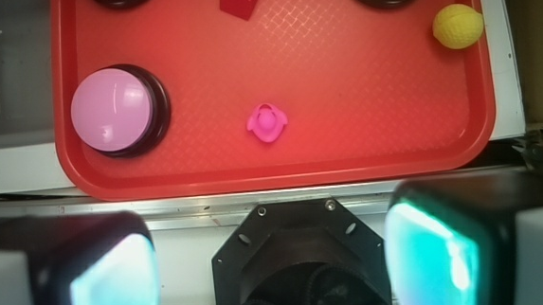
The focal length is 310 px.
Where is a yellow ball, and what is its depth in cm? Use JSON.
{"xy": [458, 26], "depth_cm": 25.5}
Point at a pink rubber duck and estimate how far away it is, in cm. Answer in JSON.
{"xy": [266, 122], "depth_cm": 26.6}
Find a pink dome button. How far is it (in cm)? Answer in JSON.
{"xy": [115, 110], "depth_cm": 25.4}
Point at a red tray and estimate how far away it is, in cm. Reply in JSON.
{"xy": [385, 104], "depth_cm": 28.8}
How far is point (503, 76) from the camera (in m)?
0.295
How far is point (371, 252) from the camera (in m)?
0.262
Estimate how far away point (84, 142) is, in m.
0.281
